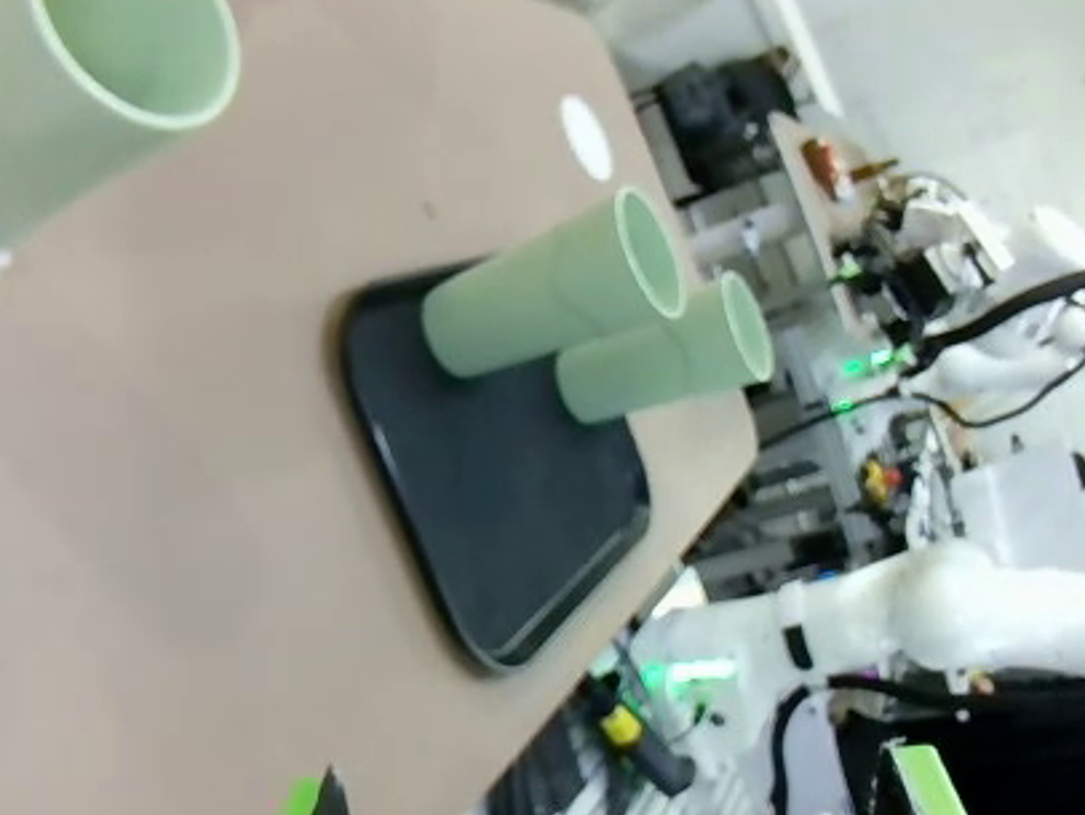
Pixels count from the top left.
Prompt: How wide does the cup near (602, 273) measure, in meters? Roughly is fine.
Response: roughly 0.07 meters

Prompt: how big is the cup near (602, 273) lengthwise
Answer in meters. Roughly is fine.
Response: roughly 0.17 meters

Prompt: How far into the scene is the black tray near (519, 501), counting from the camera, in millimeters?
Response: roughly 692 millimeters

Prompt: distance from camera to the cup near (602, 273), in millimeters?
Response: roughly 563 millimeters

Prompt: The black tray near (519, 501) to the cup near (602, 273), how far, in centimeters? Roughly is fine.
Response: roughly 20 centimeters

